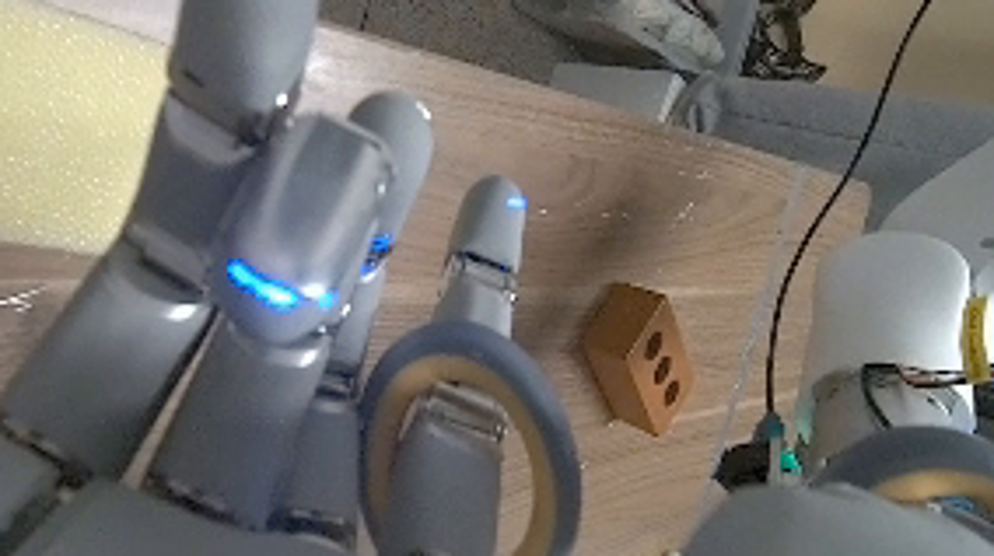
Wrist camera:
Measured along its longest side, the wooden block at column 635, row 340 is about 111 mm.
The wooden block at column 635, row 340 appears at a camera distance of 522 mm.
